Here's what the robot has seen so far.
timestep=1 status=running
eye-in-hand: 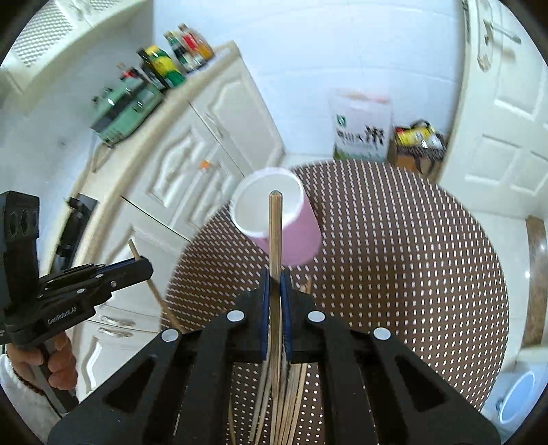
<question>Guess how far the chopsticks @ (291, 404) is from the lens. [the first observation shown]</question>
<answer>~0.191 m</answer>
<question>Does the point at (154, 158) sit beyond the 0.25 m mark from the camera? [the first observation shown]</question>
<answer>yes</answer>
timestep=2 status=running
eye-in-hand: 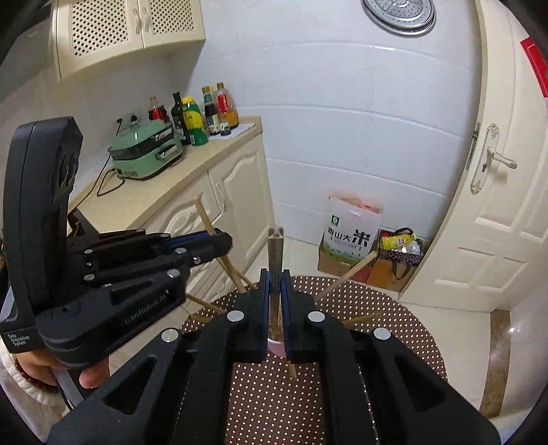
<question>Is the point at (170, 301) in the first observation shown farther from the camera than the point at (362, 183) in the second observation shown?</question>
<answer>no</answer>
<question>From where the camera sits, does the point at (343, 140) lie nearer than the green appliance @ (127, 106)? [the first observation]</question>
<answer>no</answer>
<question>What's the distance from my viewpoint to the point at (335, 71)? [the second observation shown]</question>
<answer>~0.641 m</answer>
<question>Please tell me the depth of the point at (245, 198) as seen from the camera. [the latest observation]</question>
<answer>~1.032 m</answer>
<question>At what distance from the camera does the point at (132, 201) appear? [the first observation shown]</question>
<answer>~0.521 m</answer>
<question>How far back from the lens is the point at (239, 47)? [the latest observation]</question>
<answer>~0.711 m</answer>
